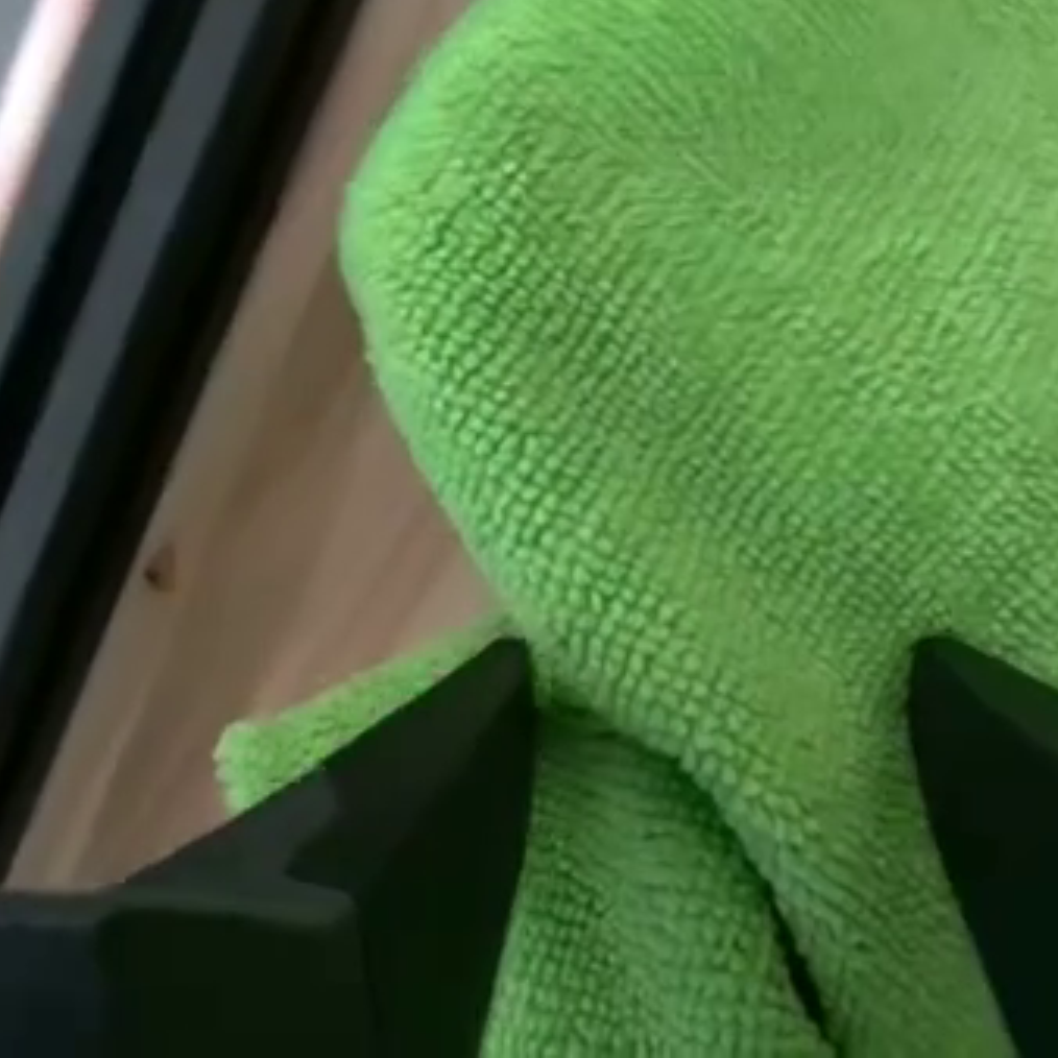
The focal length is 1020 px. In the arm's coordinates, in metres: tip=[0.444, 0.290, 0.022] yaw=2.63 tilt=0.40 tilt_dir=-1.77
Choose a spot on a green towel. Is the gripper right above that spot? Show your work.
Green towel: pixel (990, 286)
Going straight down, the gripper lands at: (728, 682)
Offset right in the image ≈ 0.028 m
Offset up in the image ≈ 0.041 m
Image right, in the arm's axes = (cos(yaw), sin(yaw)) = (cos(2.63), sin(2.63)) = (-0.872, 0.490)
Image up, in the arm's axes = (-sin(yaw), cos(yaw)) = (-0.490, -0.872)
Move = offset right * image right + offset up * image up = 0.028 * (-0.872, 0.490) + 0.041 * (-0.490, -0.872) = (-0.045, -0.022) m
New position = tip + move = (0.444, 0.290) + (-0.045, -0.022) = (0.399, 0.268) m
Length of the move = sqrt((-0.045)^2 + (-0.022)^2) = 0.050 m
Lined up (within 0.02 m)? 0.050 >= 0.02, so no
